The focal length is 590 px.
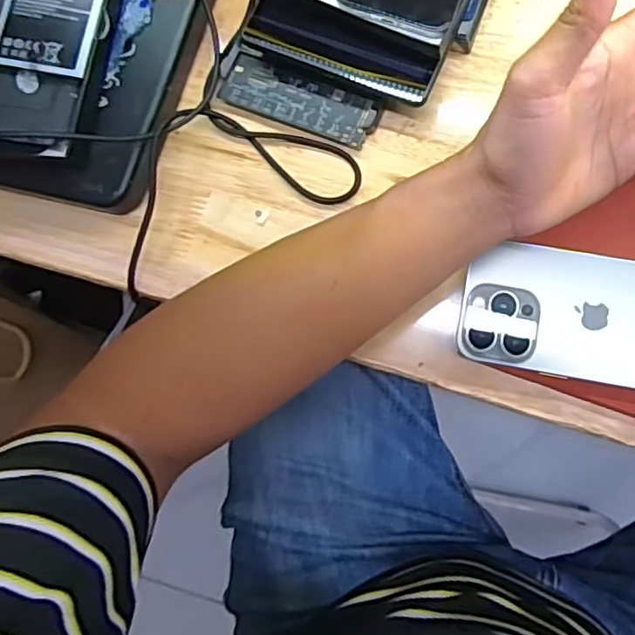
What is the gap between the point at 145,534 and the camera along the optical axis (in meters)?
0.33

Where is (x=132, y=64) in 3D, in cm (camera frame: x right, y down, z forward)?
(-11.5, -16.3, 38.9)

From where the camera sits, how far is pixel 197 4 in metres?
0.38

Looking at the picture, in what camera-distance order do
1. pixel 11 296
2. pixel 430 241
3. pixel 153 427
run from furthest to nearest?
pixel 11 296
pixel 153 427
pixel 430 241

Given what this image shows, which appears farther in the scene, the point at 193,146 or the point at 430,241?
the point at 193,146

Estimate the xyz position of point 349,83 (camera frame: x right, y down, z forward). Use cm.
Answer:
(1.9, -14.7, 35.7)

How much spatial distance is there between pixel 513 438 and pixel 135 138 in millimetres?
850

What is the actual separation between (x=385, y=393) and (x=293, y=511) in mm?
107

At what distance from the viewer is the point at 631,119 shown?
10.09 inches

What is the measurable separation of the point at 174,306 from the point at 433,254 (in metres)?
0.14

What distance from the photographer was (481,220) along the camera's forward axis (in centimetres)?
26.8

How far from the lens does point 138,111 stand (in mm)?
383

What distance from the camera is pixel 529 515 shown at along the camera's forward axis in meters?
1.03

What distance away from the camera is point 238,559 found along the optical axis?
1.806 ft

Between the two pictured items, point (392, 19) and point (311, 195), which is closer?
point (392, 19)

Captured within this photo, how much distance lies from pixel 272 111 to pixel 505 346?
204 mm

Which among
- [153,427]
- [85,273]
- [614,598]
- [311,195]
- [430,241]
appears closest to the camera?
[430,241]

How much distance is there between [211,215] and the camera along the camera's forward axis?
39.0cm

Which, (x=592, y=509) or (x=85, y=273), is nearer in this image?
(x=85, y=273)

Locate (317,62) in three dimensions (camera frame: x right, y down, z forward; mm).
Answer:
(-1, -161, 360)

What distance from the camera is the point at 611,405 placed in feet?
1.03

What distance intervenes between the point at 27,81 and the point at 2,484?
0.22 metres

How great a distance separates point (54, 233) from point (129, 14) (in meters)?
0.15
